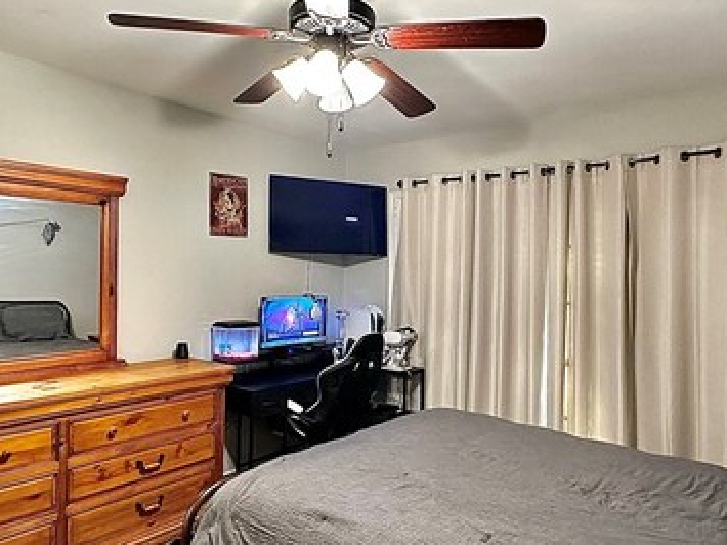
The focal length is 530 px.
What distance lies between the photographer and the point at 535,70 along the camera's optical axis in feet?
8.71

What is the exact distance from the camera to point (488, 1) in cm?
194

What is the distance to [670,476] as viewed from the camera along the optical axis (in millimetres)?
1917

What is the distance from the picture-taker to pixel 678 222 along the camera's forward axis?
2.93m

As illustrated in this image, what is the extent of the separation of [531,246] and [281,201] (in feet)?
5.77

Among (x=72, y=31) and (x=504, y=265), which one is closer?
(x=72, y=31)

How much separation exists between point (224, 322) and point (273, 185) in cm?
104

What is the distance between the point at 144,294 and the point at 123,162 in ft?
2.50

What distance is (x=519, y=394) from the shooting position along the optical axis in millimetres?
3472

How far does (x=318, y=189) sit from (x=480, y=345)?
1627 millimetres

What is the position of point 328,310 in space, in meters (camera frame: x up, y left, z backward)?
(-0.31, 0.28, -4.33)

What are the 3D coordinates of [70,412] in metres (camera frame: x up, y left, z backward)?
(-0.61, 1.28, -2.30)

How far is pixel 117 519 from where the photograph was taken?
97.1 inches

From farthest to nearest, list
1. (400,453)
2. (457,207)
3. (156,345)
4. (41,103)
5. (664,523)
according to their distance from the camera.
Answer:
(457,207), (156,345), (41,103), (400,453), (664,523)

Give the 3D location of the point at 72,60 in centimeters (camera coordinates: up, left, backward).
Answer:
(104, 142, -258)

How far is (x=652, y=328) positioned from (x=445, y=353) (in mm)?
1357

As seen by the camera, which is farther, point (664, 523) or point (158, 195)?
point (158, 195)

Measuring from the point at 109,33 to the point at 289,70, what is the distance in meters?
0.99

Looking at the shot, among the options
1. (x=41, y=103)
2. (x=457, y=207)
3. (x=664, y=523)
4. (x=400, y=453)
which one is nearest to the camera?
(x=664, y=523)

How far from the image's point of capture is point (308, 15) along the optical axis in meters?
1.71

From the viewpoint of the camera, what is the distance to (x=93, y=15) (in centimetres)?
211

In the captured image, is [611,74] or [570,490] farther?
[611,74]

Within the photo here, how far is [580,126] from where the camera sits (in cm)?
332
